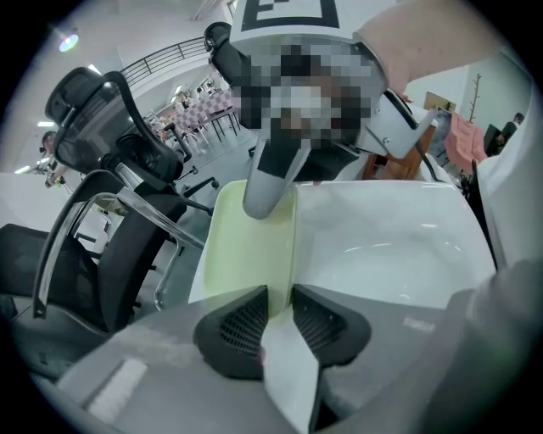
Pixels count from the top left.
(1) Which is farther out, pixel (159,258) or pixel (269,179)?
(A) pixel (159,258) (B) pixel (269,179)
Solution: (A)
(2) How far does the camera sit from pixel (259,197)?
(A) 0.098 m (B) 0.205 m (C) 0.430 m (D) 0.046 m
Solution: (A)
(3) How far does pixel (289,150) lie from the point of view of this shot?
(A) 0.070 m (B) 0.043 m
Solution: (A)
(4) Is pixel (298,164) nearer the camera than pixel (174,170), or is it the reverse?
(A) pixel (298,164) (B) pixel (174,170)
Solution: (A)
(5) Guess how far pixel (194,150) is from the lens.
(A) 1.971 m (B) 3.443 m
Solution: (A)
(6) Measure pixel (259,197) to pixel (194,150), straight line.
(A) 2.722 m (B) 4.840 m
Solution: (A)
